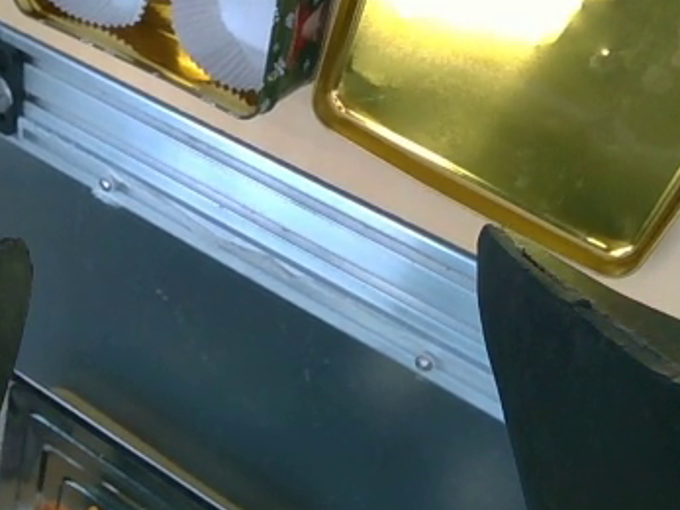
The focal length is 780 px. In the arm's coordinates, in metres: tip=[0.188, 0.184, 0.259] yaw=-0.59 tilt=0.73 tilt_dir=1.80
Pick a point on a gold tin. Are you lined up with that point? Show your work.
Gold tin: pixel (573, 4)
Going straight down, the gripper lands at: (565, 12)
Error right in the picture ~ 0.003 m
Error up in the picture ~ 0.003 m
Picture right, in the arm's axes = (cos(yaw), sin(yaw)) = (cos(-0.59), sin(-0.59)) = (0.831, -0.556)
Picture up, in the arm's axes = (-sin(yaw), cos(yaw)) = (0.556, 0.831)
Move = error right * picture right + error up * picture up = 0.003 * (0.831, -0.556) + 0.003 * (0.556, 0.831) = (0.004, 0.001) m
Target = tip + move = (0.188, 0.184) + (0.004, 0.001) = (0.192, 0.185) m
Length of the move = sqrt(0.004**2 + 0.001**2) = 0.004 m
Lined up (within 0.02 m)? 0.004 < 0.02, so yes
